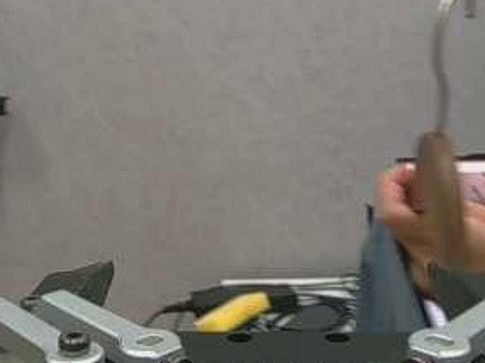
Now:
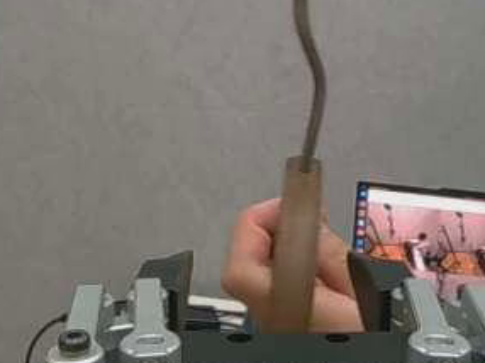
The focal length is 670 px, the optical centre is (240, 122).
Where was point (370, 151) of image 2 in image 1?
[398, 132]
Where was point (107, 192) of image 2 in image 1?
[174, 200]
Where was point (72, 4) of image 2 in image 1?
[120, 40]
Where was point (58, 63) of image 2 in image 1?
[115, 93]
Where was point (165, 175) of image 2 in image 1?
[223, 178]
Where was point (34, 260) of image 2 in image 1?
[117, 269]
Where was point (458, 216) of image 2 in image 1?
out of view
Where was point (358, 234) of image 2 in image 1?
hidden
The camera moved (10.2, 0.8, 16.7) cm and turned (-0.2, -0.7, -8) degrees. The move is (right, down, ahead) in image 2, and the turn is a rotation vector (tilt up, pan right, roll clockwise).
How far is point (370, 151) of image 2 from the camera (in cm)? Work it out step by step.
In image 1: (398, 132)
Lens distortion: small
Corrected for the turn = (398, 132) rotated by (0.2, 0.7, 8) degrees = (404, 152)
Parallax in x = 404 − 370 = 34 px
Pixels from centre = 404 − 240 = 164 px
Depth = (focal length × move right − pixels from centre × move ahead) ÷ parallax = (670 × 10.2 − 164 × 16.7) ÷ 34 = (6834 − 2738.8) ÷ 34 = 4095.2 ÷ 34 = 120.4 cm
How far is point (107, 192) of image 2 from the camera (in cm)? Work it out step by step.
In image 1: (174, 200)
Lens distortion: small
Corrected for the turn = (174, 200) rotated by (0.2, 0.7, 8) degrees = (172, 188)
Parallax in x = 172 − 107 = 65 px
Pixels from centre = 172 − 240 = -68 px
Depth = (focal length × move right − pixels from centre × move ahead) ÷ parallax = (670 × 10.2 − (-68) × 16.7) ÷ 65 = (6834 − (-1135.6)) ÷ 65 = 7969.6 ÷ 65 = 122.6 cm
